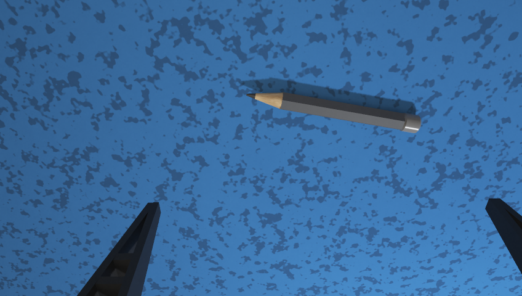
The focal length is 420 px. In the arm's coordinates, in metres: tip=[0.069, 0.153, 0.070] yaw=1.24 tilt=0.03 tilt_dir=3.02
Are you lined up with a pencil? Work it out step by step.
Pencil: at (341, 111)
Going straight down, the gripper lands at: (299, 75)
Gap right in the image ≈ 0.024 m
Gap up in the image ≈ -0.017 m
Image right, in the arm's axes = (cos(yaw), sin(yaw)) = (cos(1.24), sin(1.24)) = (0.325, 0.946)
Image up, in the arm's axes = (-sin(yaw), cos(yaw)) = (-0.946, 0.325)
Move = gap right × image right + gap up × image up = 0.024 × (0.325, 0.946) + (-0.017) × (-0.946, 0.325) = (0.024, 0.017) m
Goal = tip + move = (0.069, 0.153) + (0.024, 0.017) = (0.093, 0.170) m
Distance to move = √(0.024² + 0.017²) = 0.029 m
Lined up (within 0.02 m)? 0.029 ≥ 0.02, so no
